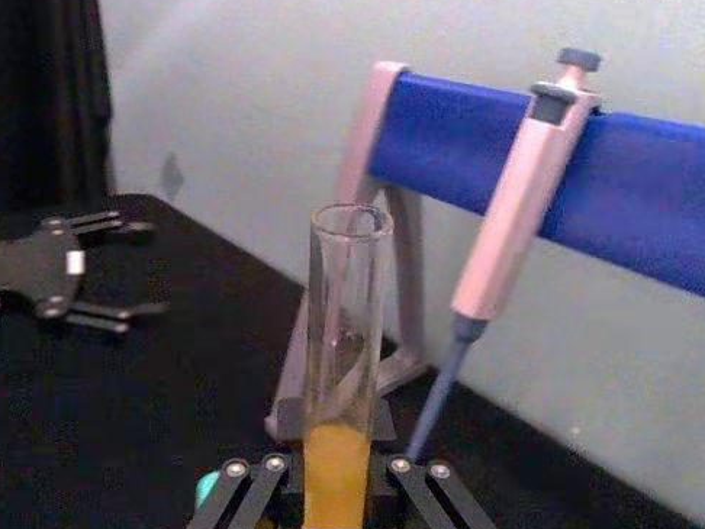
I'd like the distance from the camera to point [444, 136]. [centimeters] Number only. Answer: 34
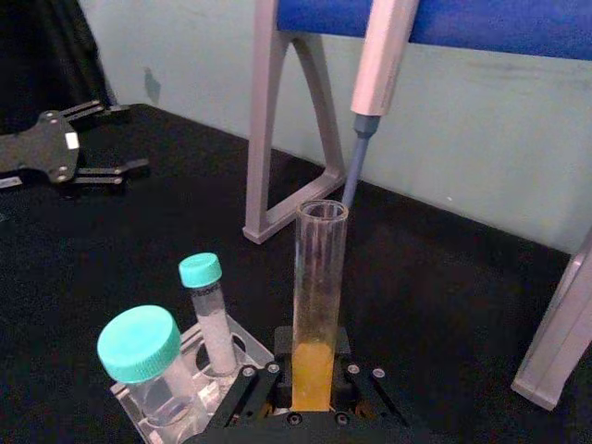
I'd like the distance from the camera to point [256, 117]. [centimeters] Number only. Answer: 34
